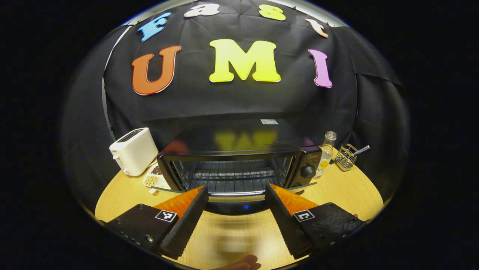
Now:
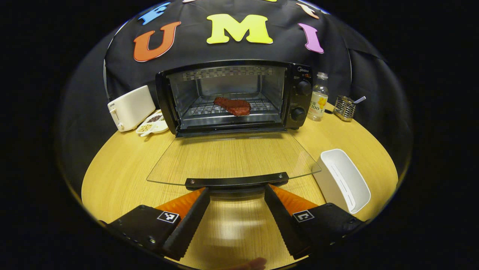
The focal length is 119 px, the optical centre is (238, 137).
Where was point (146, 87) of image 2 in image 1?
[147, 130]
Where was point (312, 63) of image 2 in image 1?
[319, 100]
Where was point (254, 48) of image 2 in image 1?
[261, 88]
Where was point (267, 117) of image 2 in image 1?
hidden
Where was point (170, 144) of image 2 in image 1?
hidden
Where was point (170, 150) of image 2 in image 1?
hidden
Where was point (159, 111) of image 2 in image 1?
hidden
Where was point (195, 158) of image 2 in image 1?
[205, 224]
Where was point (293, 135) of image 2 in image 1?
hidden
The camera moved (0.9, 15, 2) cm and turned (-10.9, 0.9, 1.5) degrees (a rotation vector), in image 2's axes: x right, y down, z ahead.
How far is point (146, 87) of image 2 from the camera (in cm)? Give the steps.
Match in image 1: (147, 130)
Lens distortion: too large to triangulate
Estimated depth ≈ 38.7 cm
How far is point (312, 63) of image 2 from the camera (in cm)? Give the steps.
Match in image 1: (319, 100)
Lens distortion: too large to triangulate
Estimated depth ≈ 45.5 cm
